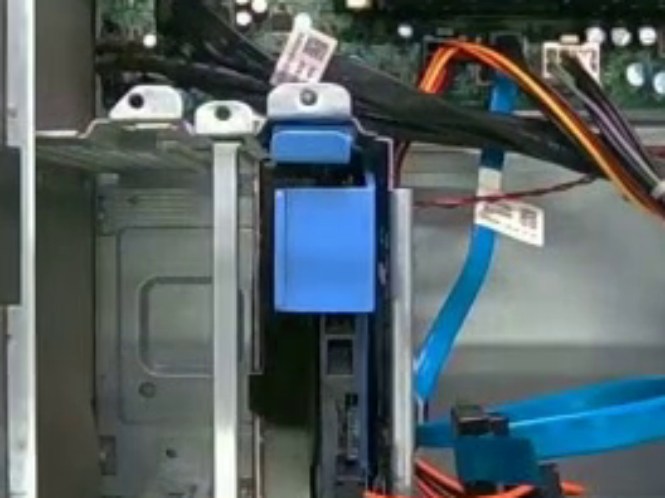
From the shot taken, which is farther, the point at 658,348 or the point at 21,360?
the point at 658,348

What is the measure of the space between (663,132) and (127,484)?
0.758 feet

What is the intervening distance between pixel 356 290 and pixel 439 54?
0.131m

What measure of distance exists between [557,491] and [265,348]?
0.074m

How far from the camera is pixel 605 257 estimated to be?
0.371 m

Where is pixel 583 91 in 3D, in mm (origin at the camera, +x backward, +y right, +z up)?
(-310, 78, 49)

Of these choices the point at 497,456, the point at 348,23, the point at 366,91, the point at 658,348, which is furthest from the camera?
the point at 658,348

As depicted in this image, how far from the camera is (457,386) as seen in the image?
37.1 cm

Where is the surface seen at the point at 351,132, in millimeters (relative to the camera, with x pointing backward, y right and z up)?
(-211, 4, 25)

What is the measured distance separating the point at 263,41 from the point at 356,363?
167 millimetres

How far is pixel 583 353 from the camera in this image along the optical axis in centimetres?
37.1

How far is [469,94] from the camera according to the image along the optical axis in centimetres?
34.6

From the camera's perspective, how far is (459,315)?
300mm

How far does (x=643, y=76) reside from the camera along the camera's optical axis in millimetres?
344

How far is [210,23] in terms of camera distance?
0.963 feet

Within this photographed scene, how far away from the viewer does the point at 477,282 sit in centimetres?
29.9

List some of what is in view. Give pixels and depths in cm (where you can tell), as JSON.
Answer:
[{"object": "flat blue cable", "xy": [557, 416]}, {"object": "disk", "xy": [323, 363], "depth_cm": 21.6}]

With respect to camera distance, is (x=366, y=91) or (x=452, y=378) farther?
(x=452, y=378)
